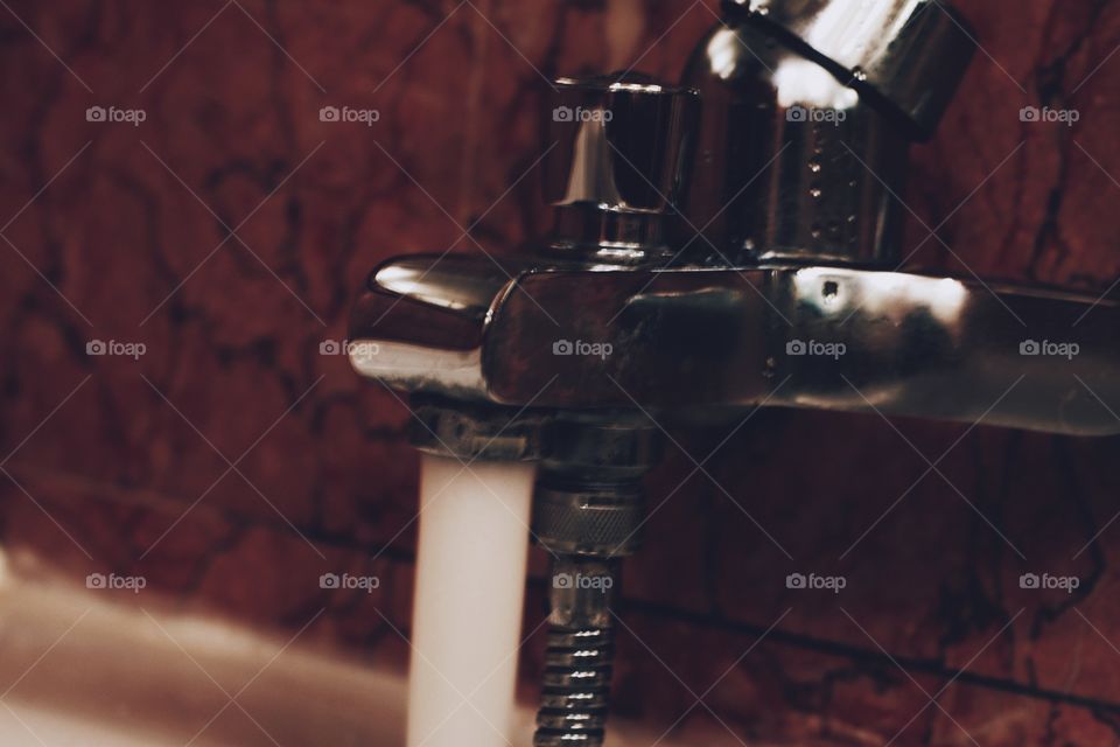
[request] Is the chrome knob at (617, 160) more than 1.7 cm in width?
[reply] yep
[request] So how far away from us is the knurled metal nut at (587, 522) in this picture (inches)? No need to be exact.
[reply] about 19 in
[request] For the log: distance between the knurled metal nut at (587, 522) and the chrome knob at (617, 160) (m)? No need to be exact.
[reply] about 0.08 m
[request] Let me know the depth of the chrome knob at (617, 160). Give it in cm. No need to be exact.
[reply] about 48 cm
